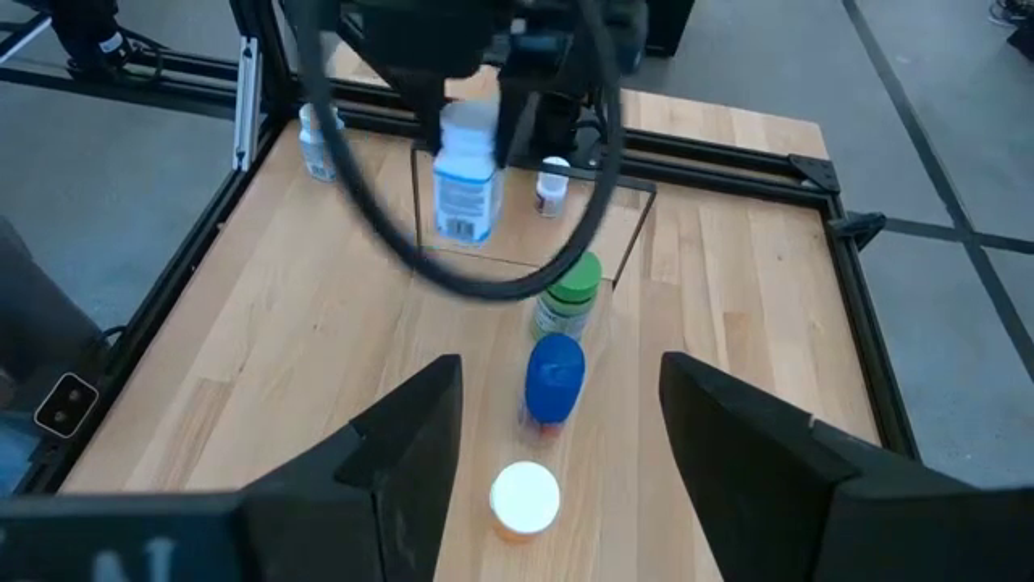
[request] The white cap at 525,490: how wide?
[reply] 0.045 m
[request] Give the depth of the white cap at 525,490 relative to the camera.
[reply] 0.346 m
